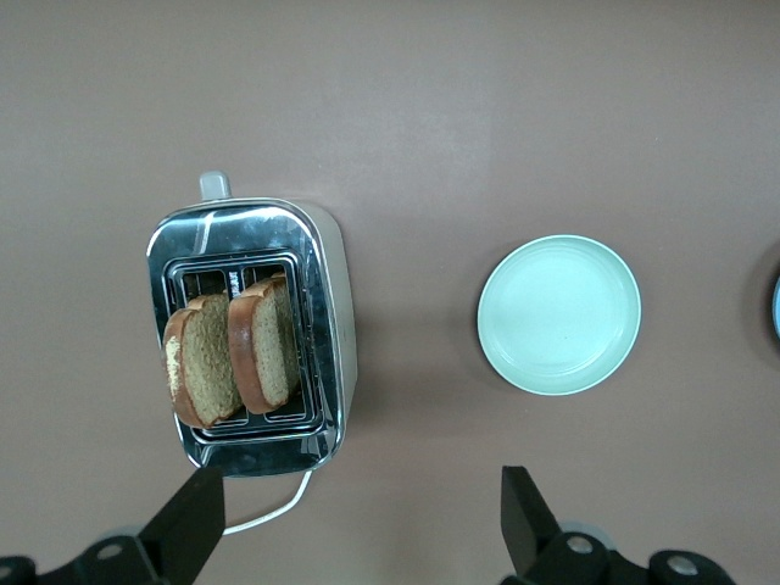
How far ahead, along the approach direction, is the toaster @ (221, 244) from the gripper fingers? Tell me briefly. Close to 23.4 cm.
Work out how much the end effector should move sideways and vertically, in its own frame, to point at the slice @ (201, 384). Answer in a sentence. Move 14.6 cm left and 2.7 cm down.
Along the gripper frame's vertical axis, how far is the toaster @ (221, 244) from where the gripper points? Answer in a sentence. Shift 8.6 cm up.
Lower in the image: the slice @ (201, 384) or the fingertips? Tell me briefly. The fingertips are lower in the image.
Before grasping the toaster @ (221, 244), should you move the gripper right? No
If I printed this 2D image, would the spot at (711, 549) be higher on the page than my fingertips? No.
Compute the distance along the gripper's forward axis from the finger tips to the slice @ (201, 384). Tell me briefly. Still 21.7 cm.
